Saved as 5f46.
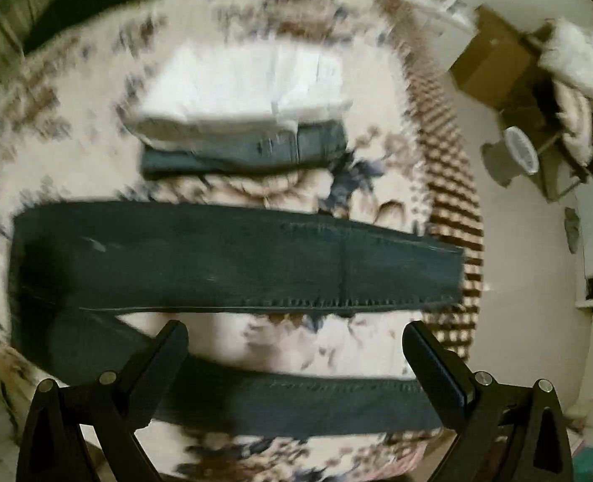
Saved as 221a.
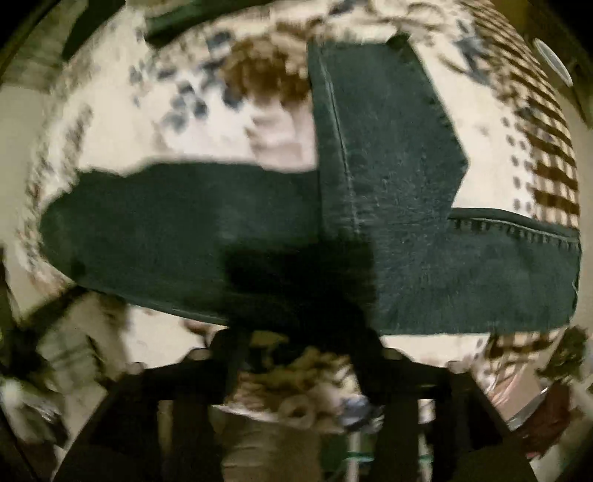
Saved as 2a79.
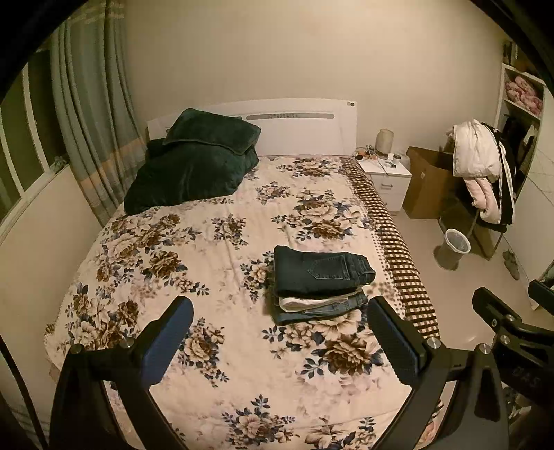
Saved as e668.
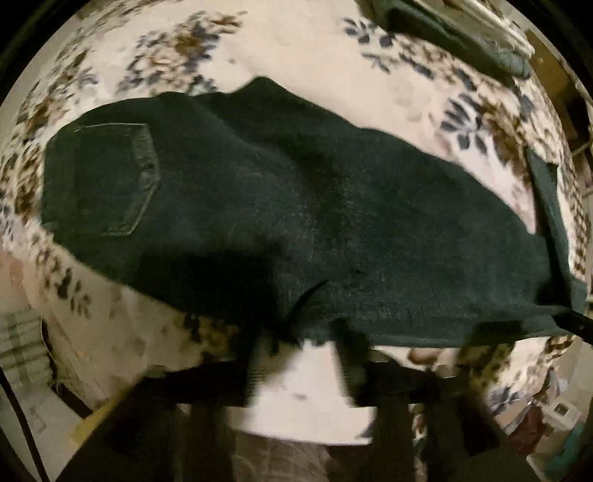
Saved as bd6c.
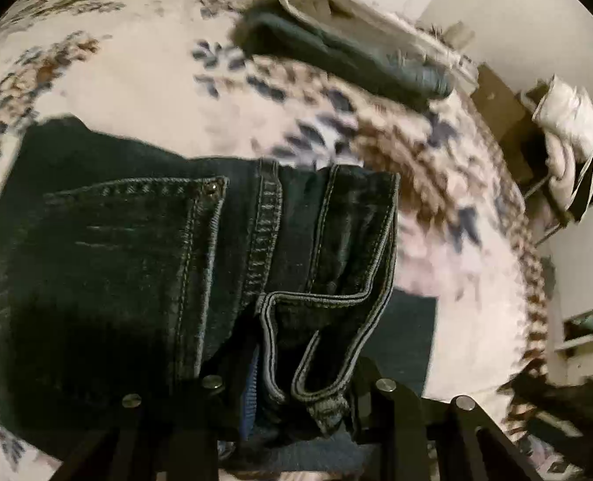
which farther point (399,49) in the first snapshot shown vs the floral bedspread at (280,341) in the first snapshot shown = point (399,49) in the first snapshot shown
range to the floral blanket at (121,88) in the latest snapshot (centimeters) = 15.5
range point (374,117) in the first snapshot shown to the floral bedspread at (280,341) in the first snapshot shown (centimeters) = 23.2
